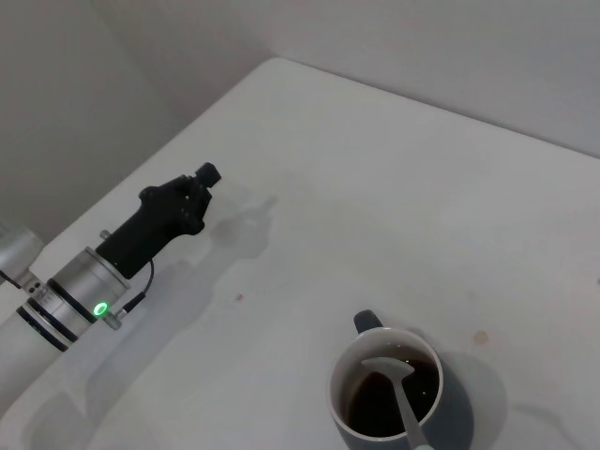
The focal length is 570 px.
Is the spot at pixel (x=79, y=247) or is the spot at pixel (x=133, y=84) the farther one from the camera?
the spot at pixel (x=133, y=84)

